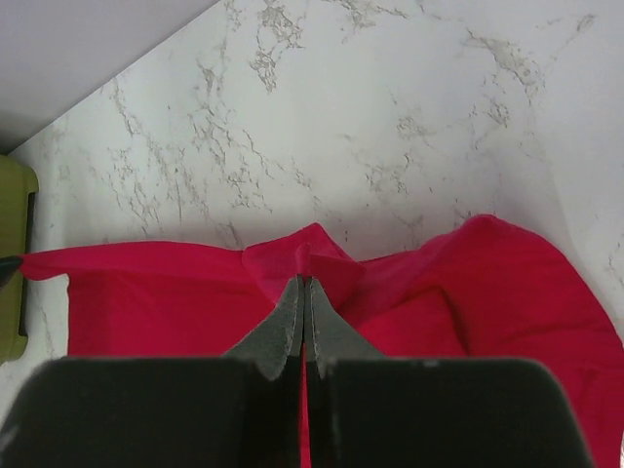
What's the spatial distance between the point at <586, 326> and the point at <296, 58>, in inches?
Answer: Best guess: 12.8 inches.
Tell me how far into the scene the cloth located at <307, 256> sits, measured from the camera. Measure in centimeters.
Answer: It's 16.1 centimeters away.
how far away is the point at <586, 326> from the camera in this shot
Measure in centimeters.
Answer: 23.3 centimeters from the camera.
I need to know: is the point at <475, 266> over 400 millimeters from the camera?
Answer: no
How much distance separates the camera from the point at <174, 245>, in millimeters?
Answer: The point at <174, 245> sits about 412 millimeters away.
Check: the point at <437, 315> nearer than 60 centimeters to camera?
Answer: yes
